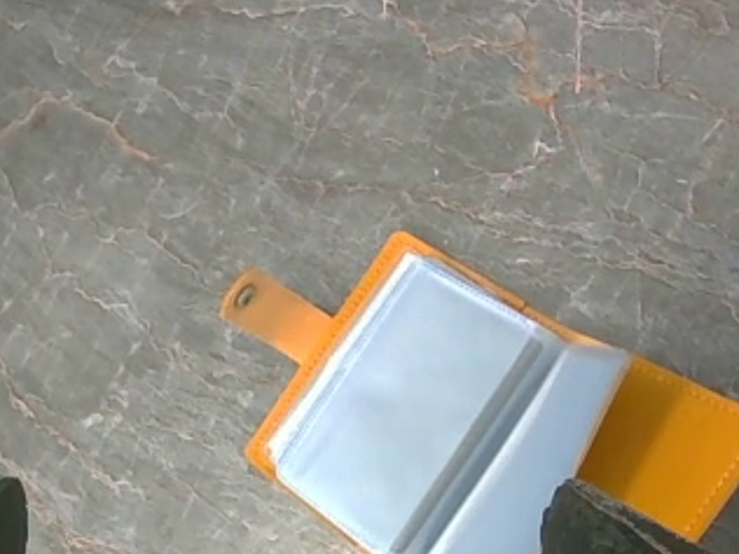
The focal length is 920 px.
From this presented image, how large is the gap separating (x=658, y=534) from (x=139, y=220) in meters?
0.320

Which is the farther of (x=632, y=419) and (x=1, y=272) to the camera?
(x=1, y=272)

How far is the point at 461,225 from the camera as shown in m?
0.347

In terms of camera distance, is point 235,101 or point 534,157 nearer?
point 534,157

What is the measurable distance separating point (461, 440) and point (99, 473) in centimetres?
15.7

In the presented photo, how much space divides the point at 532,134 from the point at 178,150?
0.153 metres

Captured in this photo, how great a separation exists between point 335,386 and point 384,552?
0.207 ft

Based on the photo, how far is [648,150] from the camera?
33.3 cm

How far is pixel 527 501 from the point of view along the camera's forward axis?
28.2 centimetres

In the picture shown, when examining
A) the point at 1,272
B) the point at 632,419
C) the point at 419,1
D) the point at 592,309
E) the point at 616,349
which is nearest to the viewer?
the point at 632,419

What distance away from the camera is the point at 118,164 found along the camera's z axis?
1.362ft

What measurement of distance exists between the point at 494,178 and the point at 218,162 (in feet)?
0.395

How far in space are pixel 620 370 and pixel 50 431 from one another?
23.7 cm

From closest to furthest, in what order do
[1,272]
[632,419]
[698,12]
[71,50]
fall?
[632,419] → [698,12] → [1,272] → [71,50]

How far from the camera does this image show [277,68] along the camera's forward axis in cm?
40.1

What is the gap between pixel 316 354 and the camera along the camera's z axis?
0.344 meters

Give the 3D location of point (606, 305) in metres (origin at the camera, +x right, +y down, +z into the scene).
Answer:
(0.080, 0.010, 0.319)

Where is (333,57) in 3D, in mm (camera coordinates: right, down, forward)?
(-16, -90, 393)

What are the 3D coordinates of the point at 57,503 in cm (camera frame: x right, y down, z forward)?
(-13.1, 9.5, 36.7)

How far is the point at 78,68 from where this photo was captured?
0.444 m

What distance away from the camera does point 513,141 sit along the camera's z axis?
0.352 meters

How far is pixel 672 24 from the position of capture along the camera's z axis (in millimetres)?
346
